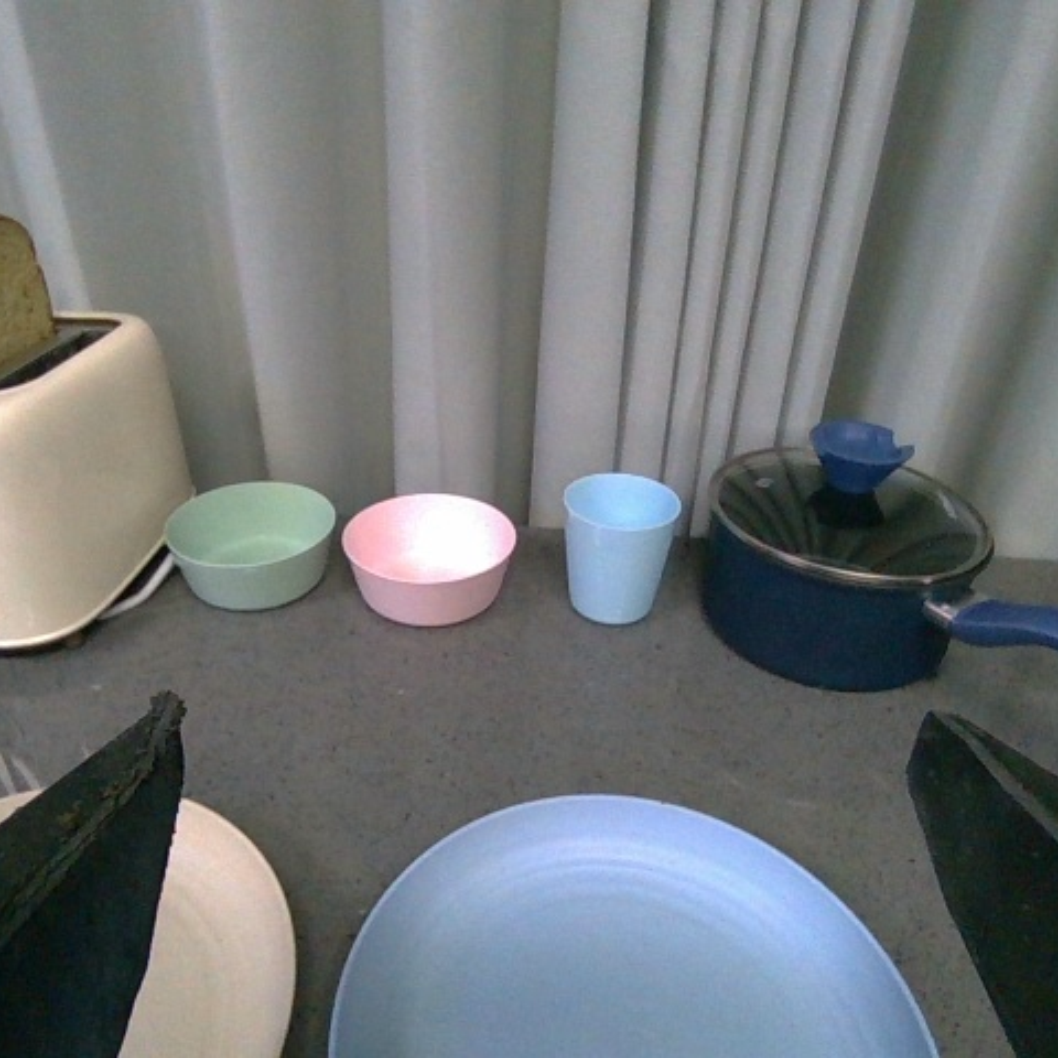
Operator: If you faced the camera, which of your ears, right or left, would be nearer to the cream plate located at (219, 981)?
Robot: right
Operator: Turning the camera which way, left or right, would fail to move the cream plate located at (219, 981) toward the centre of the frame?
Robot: right
